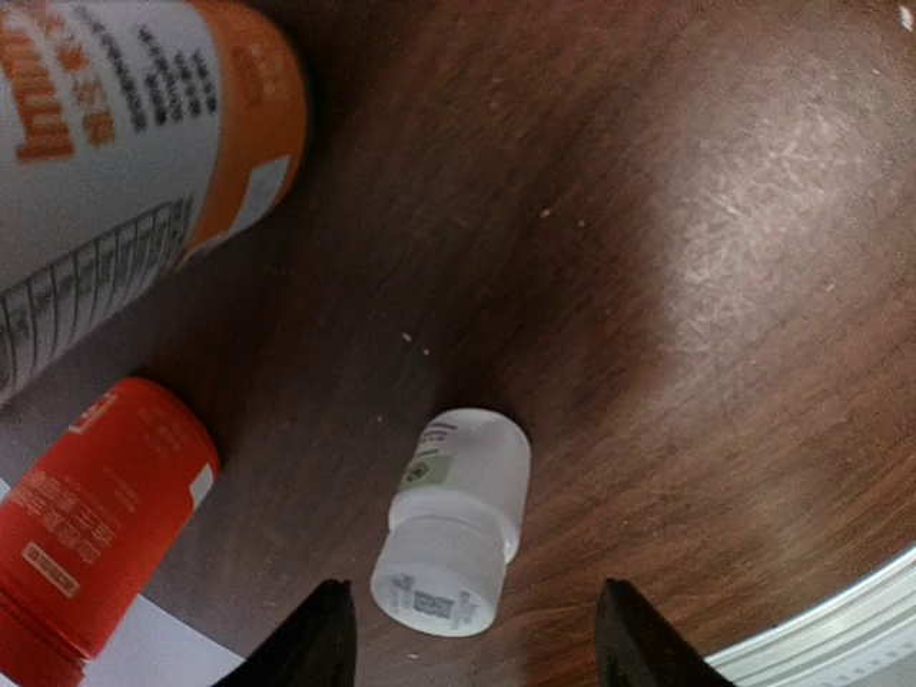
> In the camera frame, which vertical direction should the end effector take to avoid the white cap @ x=440, y=568: down or up?
down
> Would the gripper's straight-line trajectory pass within 4 cm of the bottle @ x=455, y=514?
yes
